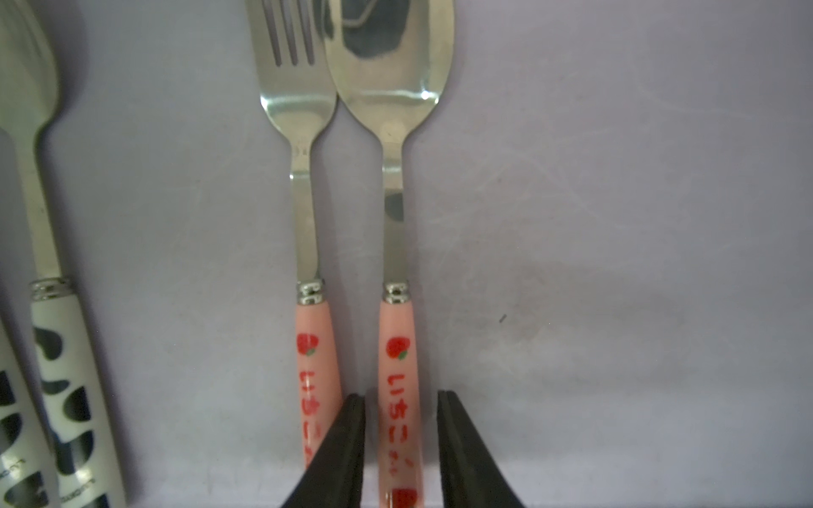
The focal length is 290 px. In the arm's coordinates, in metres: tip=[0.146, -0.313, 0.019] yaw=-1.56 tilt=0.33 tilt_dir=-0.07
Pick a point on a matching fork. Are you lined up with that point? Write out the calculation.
Matching fork: at (305, 228)
Spot straight below the gripper: (402, 409)
Offset right in the image ≈ -0.030 m
Offset up in the image ≈ 0.057 m
Image right, in the arm's axes = (cos(yaw), sin(yaw)) = (cos(-1.56), sin(-1.56)) = (0.011, -1.000)
Image up, in the arm's axes = (-sin(yaw), cos(yaw)) = (1.000, 0.011)
Move = offset right × image right + offset up × image up = -0.030 × (0.011, -1.000) + 0.057 × (1.000, 0.011) = (0.057, 0.031) m
Target = tip + move = (0.146, -0.313) + (0.057, 0.031) = (0.203, -0.282) m
Length of the move = √(0.057² + 0.031²) = 0.065 m
Lined up (within 0.02 m)? 0.065 ≥ 0.02, so no
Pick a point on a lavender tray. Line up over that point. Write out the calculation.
Lavender tray: at (615, 220)
Spot straight below the gripper: (402, 409)
Offset right in the image ≈ 0.069 m
Offset up in the image ≈ 0.058 m
Image right, in the arm's axes = (cos(yaw), sin(yaw)) = (cos(-1.56), sin(-1.56)) = (0.011, -1.000)
Image up, in the arm's axes = (-sin(yaw), cos(yaw)) = (1.000, 0.011)
Move = offset right × image right + offset up × image up = 0.069 × (0.011, -1.000) + 0.058 × (1.000, 0.011) = (0.059, -0.068) m
Target = tip + move = (0.146, -0.313) + (0.059, -0.068) = (0.205, -0.381) m
Length of the move = √(0.059² + (-0.068)²) = 0.090 m
Lined up already (within 0.02 m)? 0.090 ≥ 0.02, so no
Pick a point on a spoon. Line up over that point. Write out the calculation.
Spoon: at (394, 247)
Spot straight below the gripper: (402, 409)
Offset right in the image ≈ -0.002 m
Offset up in the image ≈ 0.051 m
Image right, in the arm's axes = (cos(yaw), sin(yaw)) = (cos(-1.56), sin(-1.56)) = (0.011, -1.000)
Image up, in the arm's axes = (-sin(yaw), cos(yaw)) = (1.000, 0.011)
Move = offset right × image right + offset up × image up = -0.002 × (0.011, -1.000) + 0.051 × (1.000, 0.011) = (0.051, 0.003) m
Target = tip + move = (0.146, -0.313) + (0.051, 0.003) = (0.197, -0.310) m
Length of the move = √(0.051² + 0.003²) = 0.051 m
Lined up already (within 0.02 m)? 0.051 ≥ 0.02, so no
